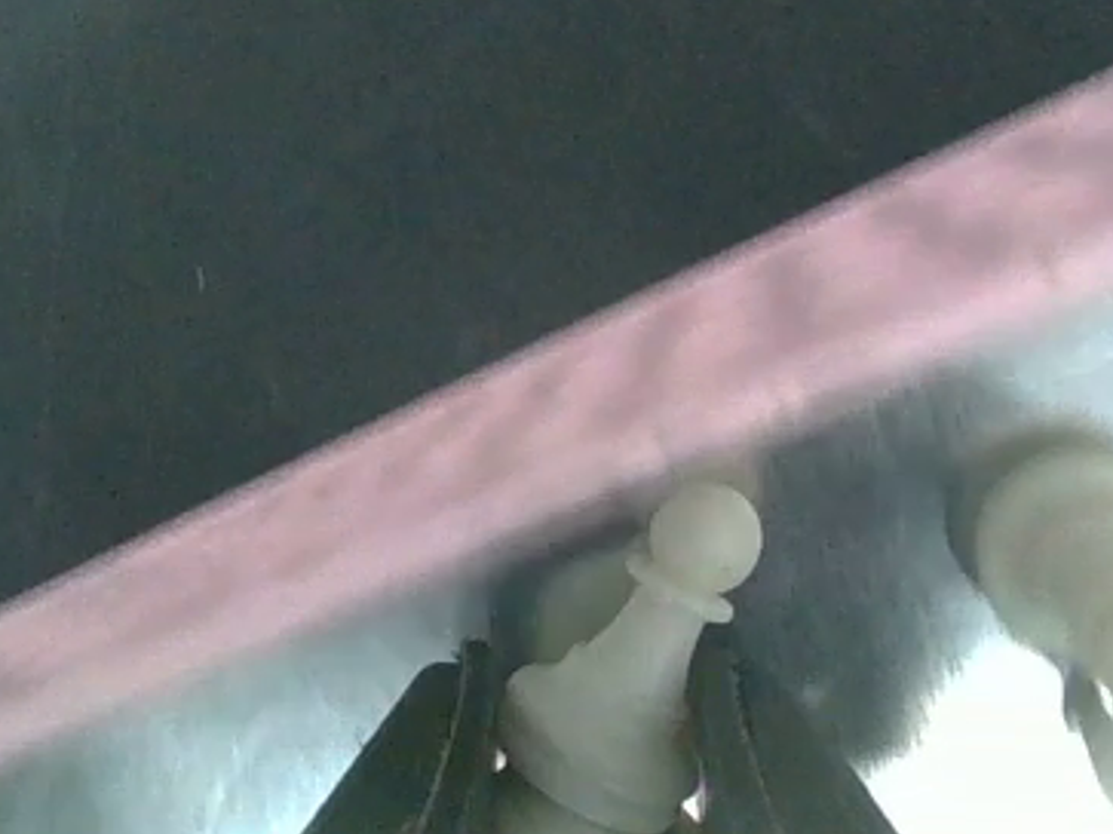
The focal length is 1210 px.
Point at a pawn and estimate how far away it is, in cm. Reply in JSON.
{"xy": [590, 719], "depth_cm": 8.9}
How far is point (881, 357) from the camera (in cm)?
9.2
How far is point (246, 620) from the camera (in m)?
0.101
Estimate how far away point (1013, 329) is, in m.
0.091
